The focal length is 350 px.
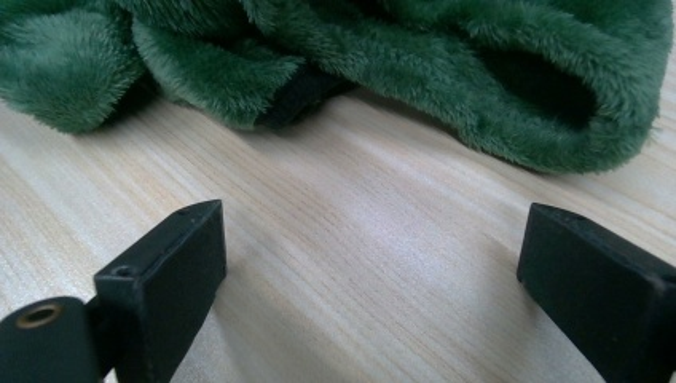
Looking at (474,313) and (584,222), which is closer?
(584,222)

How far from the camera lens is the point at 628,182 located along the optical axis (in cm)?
11.6

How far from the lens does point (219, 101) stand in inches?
4.31

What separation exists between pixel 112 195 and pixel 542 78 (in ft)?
0.48

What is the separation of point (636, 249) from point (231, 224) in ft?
0.33

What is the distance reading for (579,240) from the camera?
68mm

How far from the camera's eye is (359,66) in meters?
0.11

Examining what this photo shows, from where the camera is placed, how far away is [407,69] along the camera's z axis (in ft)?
0.37

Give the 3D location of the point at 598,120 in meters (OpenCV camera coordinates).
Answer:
(0.077, -0.021, 0.101)

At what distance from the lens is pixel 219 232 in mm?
81

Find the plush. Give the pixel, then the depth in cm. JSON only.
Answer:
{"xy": [397, 56], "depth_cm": 11.2}

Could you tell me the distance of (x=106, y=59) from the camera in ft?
0.37

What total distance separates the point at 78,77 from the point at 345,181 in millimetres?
93

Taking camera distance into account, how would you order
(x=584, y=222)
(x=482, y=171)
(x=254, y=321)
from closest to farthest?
1. (x=584, y=222)
2. (x=254, y=321)
3. (x=482, y=171)

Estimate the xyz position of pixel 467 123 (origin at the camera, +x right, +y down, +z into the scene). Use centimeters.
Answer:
(4.4, -2.3, 11.7)

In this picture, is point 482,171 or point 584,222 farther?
point 482,171

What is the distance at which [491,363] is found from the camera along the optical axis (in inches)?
3.58

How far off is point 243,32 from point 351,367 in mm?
109
